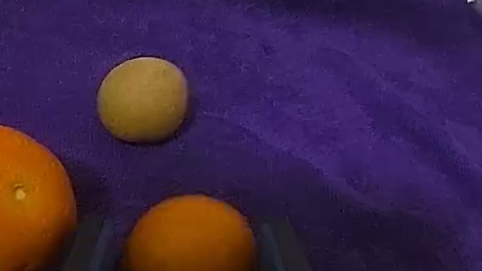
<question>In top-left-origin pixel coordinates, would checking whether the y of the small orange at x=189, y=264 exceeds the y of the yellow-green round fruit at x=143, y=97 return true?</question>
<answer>yes</answer>
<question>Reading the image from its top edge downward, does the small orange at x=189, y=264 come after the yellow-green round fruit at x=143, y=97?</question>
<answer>yes</answer>
